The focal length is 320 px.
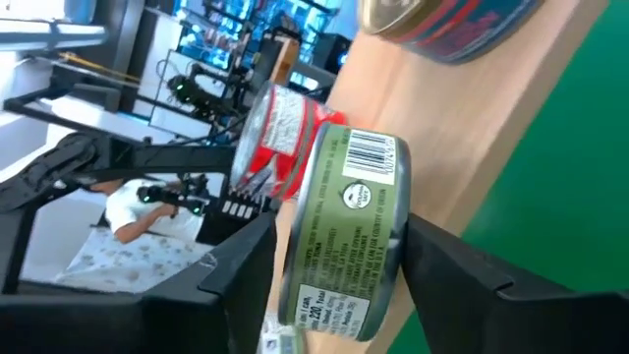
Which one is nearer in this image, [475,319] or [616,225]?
[475,319]

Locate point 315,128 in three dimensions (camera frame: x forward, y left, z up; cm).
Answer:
(22.3, -0.2, 3.2)

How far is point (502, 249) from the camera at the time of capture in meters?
0.260

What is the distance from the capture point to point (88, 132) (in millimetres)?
419

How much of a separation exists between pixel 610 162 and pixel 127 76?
3113 millimetres

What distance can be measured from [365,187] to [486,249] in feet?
0.745

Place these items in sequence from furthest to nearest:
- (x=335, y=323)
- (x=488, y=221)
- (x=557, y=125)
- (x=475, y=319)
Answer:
(x=488, y=221) > (x=557, y=125) > (x=335, y=323) > (x=475, y=319)

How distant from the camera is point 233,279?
0.208 ft

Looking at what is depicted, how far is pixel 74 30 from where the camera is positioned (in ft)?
7.913

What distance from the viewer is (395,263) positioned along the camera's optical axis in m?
0.098

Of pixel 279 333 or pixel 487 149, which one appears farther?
pixel 279 333

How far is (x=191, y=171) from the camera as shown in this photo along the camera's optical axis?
0.477m

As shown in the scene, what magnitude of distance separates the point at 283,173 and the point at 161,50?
2.988 meters

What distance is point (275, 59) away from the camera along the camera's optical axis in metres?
1.449

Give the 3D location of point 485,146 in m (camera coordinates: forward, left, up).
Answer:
(0.126, -0.068, 0.011)

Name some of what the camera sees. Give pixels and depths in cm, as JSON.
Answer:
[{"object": "green-labelled can", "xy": [343, 236], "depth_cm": 9.8}]

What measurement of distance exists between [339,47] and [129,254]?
2.567m

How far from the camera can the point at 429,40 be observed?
13.6 centimetres
